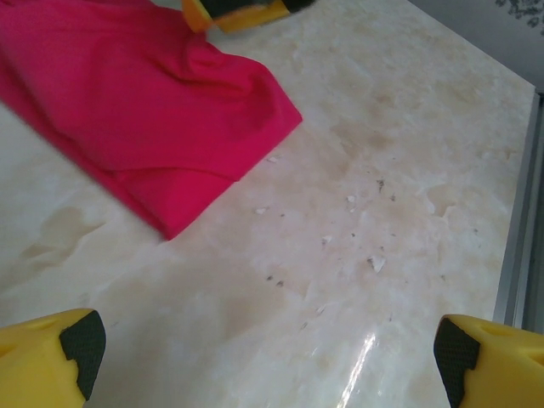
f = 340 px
The camera is separated from the table seen at (340, 212) by 0.268 m.
Between the surface at (480, 35) and the surface at (504, 101), the nearer to the camera turns out to be the surface at (504, 101).
Depth comparison of the surface at (93, 88) and the surface at (75, 205): the farther is the surface at (93, 88).
The table seen at (340, 212) lies at a distance from the surface at (504, 101) of about 0.353 m.
The distance from the camera to the surface at (44, 48) is 0.244 m.
In this image, the depth of the surface at (263, 302) is roughly 0.213 m.
